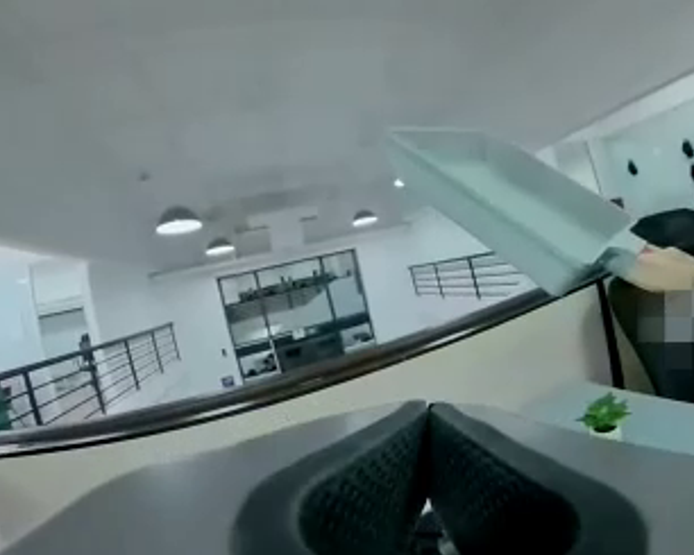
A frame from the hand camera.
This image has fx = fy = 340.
Which sits in front relative to the camera, pixel (386, 87) or pixel (250, 171)?

Pixel (386, 87)

Out of pixel (289, 340) and pixel (325, 75), which is closer in?

Pixel (325, 75)

Does pixel (348, 32) or pixel (500, 78) sit farther from the camera?

Pixel (500, 78)

What distance is there between pixel (289, 340) and pixel (325, 75)?

18 ft

